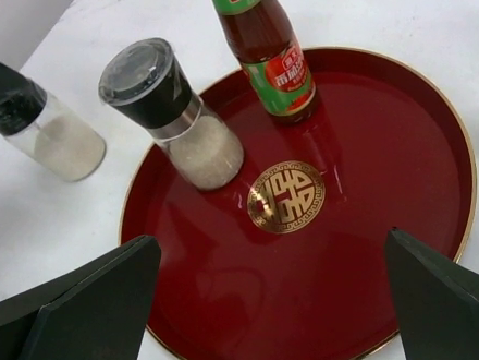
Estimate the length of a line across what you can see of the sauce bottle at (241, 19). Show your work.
True size ≈ 4.6 cm
Edge pixels: (222, 29), (277, 1)
Apparent size = √((277 - 222)² + (29 - 1)²) = 62 px
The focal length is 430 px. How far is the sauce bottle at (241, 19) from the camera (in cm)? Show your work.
Depth = focal length × true size / apparent size = 430 × 4.6 / 62 = 31.9 cm
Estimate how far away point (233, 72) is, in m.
0.436
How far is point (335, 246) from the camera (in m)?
0.331
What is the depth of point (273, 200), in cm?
37.1
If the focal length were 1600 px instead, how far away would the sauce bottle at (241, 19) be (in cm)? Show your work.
Depth = focal length × true size / apparent size = 1600 × 4.6 / 62 = 118.7 cm
